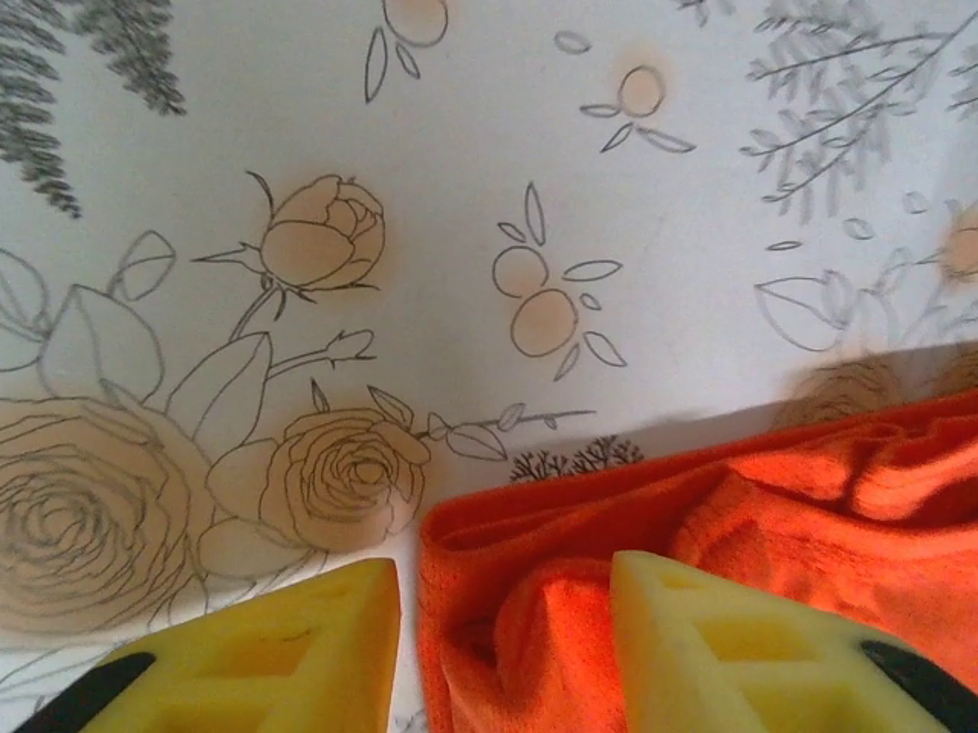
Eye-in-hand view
Euclidean distance, fingertips → the orange cloth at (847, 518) in mm? Roughly is fine. Just the number. Answer: 75
